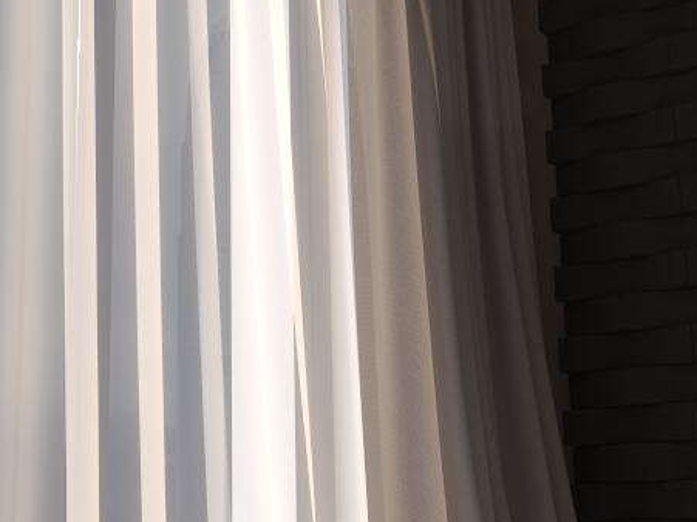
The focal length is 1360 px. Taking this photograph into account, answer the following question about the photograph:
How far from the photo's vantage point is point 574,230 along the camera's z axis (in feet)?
12.6

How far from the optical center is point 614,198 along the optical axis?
3.78 m

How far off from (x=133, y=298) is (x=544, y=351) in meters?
1.72

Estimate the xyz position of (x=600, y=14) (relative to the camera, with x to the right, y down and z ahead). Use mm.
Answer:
(729, -712, 3868)

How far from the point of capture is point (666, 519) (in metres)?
3.57

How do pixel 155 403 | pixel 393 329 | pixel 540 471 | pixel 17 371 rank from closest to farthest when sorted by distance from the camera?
pixel 17 371, pixel 155 403, pixel 393 329, pixel 540 471

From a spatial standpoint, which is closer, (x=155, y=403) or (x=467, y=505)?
(x=155, y=403)

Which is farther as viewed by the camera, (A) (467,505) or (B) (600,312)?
(B) (600,312)

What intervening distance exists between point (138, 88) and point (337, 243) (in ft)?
2.59

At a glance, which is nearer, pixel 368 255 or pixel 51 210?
pixel 51 210

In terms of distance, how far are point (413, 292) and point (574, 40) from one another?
113 cm

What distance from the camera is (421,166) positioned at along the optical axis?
3299 millimetres

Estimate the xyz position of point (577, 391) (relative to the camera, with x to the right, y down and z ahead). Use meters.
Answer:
(0.63, 0.36, 3.78)

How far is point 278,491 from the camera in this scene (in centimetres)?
274

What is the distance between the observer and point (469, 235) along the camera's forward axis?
356cm

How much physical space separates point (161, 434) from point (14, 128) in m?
0.57

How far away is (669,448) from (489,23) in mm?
1287

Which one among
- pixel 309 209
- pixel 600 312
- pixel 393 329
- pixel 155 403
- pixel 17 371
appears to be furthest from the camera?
pixel 600 312

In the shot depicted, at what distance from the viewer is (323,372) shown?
2941mm

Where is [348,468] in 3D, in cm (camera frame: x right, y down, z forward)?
(0, 45, 297)

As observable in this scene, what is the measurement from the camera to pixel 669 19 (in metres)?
3.74

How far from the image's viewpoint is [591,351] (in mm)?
3744

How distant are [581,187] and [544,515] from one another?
94cm
